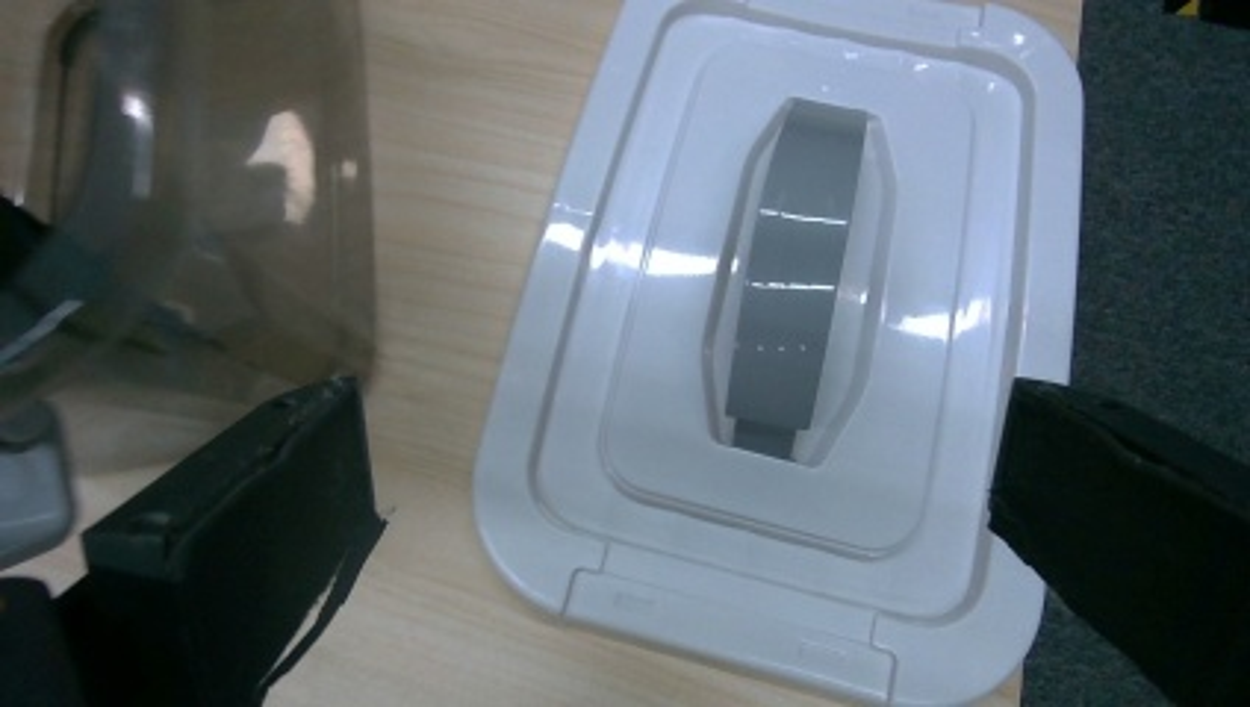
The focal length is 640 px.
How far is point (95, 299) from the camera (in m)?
0.082
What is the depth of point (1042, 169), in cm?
21.7
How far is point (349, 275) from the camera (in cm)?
22.1
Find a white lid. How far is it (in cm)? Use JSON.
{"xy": [818, 567], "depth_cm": 19.2}
